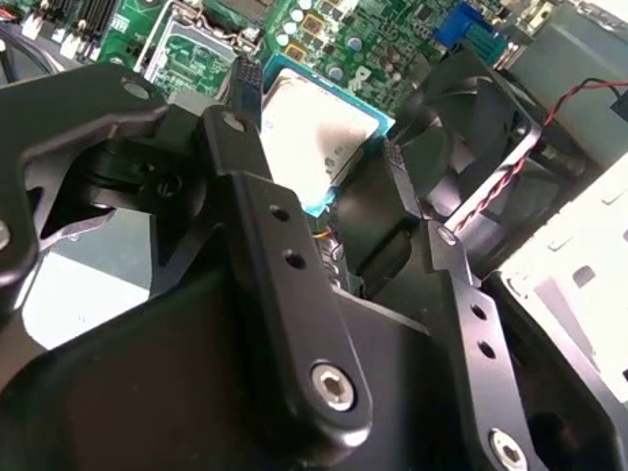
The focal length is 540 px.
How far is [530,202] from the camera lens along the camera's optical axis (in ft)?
0.636

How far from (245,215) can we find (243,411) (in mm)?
32

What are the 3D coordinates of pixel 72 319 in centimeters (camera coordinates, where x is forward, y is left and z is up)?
(21.8, 10.0, -3.5)

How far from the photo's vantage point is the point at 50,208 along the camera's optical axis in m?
0.099

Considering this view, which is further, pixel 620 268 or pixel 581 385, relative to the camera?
pixel 620 268

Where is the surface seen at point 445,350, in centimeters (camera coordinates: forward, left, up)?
(9.3, -2.2, -1.9)

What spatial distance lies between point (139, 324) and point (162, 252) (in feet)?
0.140

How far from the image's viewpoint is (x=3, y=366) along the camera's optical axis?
2.48 inches

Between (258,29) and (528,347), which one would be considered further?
(258,29)

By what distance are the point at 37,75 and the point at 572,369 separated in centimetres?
31.2

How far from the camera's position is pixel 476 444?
7.5 cm

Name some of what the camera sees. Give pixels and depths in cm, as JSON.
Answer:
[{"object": "cpu", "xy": [316, 139], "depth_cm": 15.2}]

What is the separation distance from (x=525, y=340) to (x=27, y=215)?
0.101m

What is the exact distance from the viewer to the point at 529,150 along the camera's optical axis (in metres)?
0.183

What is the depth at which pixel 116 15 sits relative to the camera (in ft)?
0.913

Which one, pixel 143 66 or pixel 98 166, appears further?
pixel 143 66

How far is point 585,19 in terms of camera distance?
9.15 inches

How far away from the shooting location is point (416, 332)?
98 millimetres
